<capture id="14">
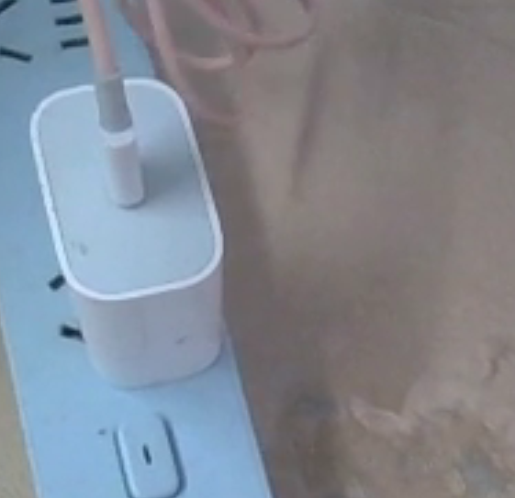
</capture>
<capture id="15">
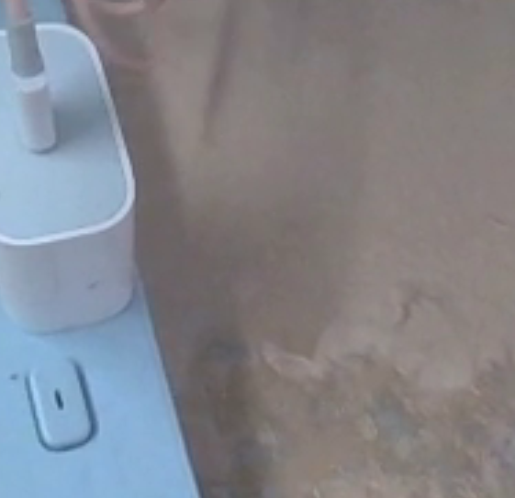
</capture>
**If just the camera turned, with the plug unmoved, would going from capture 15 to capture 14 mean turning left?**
yes

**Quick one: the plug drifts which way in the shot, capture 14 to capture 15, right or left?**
left

